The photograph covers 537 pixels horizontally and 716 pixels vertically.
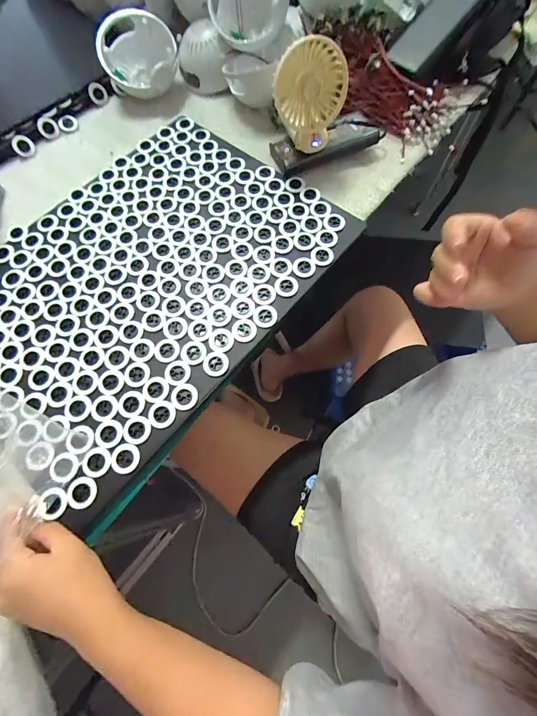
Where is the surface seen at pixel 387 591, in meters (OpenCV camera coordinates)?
(0.072, 0.142, 0.195)

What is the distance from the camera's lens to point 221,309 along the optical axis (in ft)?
1.27

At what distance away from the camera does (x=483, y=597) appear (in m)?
0.16

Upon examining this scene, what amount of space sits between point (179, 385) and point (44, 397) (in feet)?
0.47

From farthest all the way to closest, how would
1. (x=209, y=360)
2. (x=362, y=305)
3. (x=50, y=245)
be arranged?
(x=362, y=305) → (x=50, y=245) → (x=209, y=360)

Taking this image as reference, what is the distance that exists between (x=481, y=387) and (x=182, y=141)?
519 millimetres

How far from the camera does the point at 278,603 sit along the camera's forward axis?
994mm

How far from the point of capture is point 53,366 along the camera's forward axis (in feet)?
1.18

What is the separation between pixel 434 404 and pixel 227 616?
3.337 ft

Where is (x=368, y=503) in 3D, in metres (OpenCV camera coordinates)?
(0.076, 0.111, 0.245)

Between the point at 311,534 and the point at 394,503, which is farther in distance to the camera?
the point at 311,534

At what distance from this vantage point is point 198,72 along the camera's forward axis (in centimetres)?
52.1

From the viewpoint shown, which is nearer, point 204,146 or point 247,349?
point 247,349

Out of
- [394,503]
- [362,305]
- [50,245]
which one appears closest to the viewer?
[394,503]

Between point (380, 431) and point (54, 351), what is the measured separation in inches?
14.71

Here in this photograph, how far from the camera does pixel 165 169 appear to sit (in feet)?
1.54

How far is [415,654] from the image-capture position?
0.16m

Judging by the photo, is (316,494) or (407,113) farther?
(407,113)

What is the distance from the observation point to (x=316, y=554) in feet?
1.23

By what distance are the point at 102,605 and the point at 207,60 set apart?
0.71 m

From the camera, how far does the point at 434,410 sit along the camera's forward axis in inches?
11.03

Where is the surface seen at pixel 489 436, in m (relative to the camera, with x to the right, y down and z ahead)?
(0.158, 0.056, 0.230)

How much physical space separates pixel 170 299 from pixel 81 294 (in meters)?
0.11
